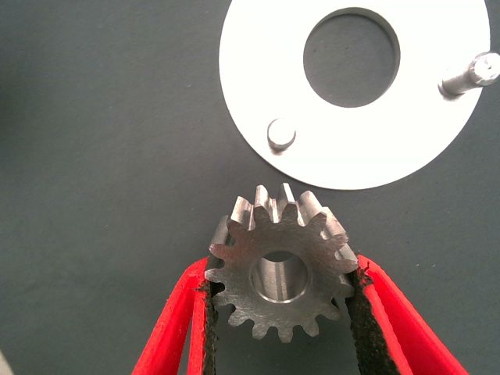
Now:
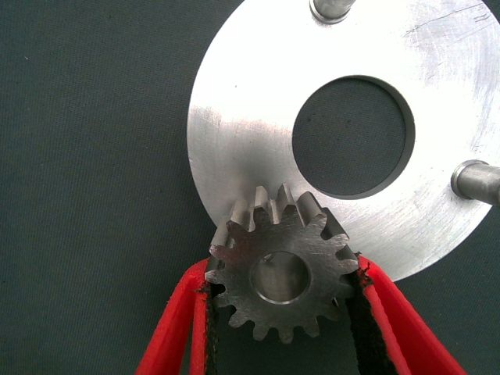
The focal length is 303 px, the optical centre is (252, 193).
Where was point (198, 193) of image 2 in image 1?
[233, 116]
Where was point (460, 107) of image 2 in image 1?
[434, 23]
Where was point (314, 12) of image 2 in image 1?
out of view
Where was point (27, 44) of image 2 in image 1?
[102, 19]
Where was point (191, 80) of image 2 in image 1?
[222, 30]
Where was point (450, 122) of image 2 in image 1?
[428, 36]
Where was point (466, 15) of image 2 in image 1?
out of view
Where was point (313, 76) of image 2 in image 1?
[314, 14]
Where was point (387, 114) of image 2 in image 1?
[376, 39]
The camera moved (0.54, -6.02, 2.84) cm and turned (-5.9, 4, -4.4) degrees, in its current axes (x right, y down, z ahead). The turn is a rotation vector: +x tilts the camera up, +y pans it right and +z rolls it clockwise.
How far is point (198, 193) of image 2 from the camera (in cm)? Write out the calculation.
Match in image 1: (233, 116)
Lens distortion: small
Corrected for the turn = (233, 116) rotated by (5.9, -4, 4.4) degrees = (218, 79)
Parallax in y = 79 - 193 = -114 px
Pixels from centre = 79 - 193 = -114 px
Depth = (focal length * move down - pixels from centre * move ahead) / parallax = (303 * (-6.02) - (-114) * 2.84) / (-114) = (-1824.06 - (-323.76)) / (-114) = -1500.3 / (-114) = 13.2 cm
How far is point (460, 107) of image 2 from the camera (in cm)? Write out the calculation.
Match in image 1: (434, 23)
Lens distortion: small
Corrected for the turn = (434, 23) rotated by (5.9, -4, 4.4) degrees = (430, 2)
Parallax in y = 2 - 107 = -105 px
Pixels from centre = 2 - 193 = -191 px
Depth = (focal length * move down - pixels from centre * move ahead) / parallax = (303 * (-6.02) - (-191) * 2.84) / (-105) = (-1824.06 - (-542.44)) / (-105) = -1281.62 / (-105) = 12.2 cm
